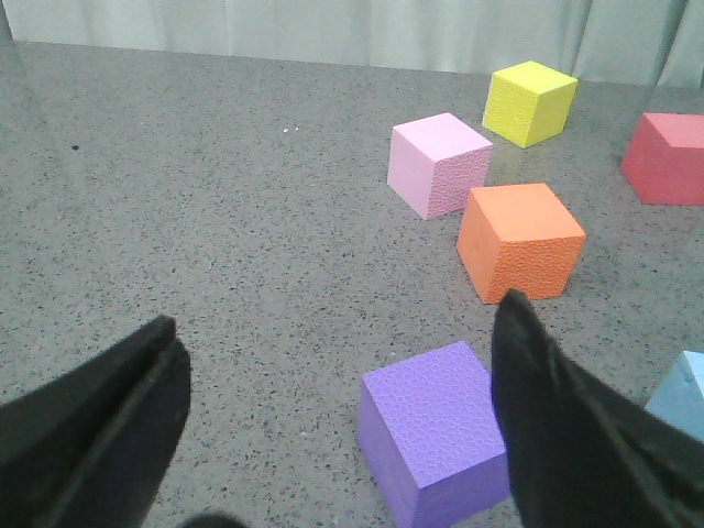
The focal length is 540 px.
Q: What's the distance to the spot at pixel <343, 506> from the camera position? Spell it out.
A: two hundred seventy-six millimetres
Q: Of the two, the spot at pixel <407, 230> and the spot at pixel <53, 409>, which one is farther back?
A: the spot at pixel <407, 230>
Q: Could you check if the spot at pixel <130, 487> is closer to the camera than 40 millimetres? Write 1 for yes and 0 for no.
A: 0
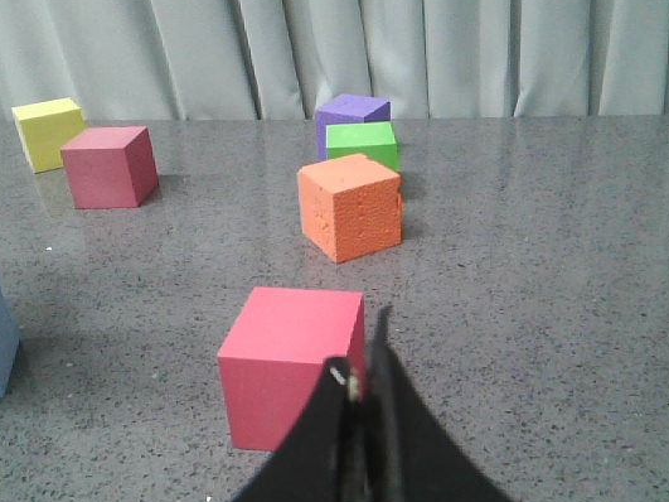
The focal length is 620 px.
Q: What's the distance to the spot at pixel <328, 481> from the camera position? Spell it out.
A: seventy-five millimetres
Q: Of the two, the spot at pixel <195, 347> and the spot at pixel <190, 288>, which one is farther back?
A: the spot at pixel <190, 288>
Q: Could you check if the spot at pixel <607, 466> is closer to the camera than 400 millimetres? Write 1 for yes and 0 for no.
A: 1
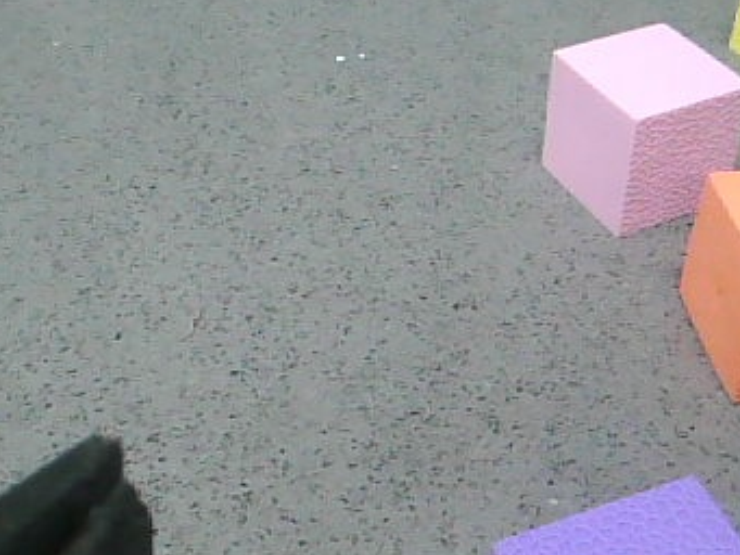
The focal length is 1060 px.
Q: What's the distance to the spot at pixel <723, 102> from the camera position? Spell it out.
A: four hundred twenty-five millimetres
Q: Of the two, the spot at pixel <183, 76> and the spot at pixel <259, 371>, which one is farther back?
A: the spot at pixel <183, 76>
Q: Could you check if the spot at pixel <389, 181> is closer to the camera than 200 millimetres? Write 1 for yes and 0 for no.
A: 0
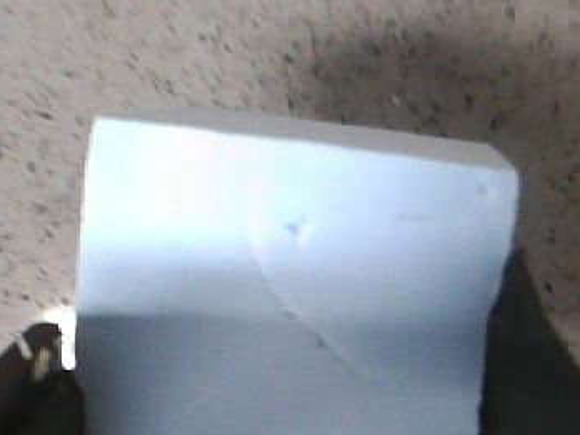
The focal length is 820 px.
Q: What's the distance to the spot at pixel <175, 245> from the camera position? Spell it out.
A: one hundred sixteen millimetres
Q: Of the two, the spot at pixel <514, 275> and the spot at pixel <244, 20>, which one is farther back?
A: the spot at pixel <244, 20>
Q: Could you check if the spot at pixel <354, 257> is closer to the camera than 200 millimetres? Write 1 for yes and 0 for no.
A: 1
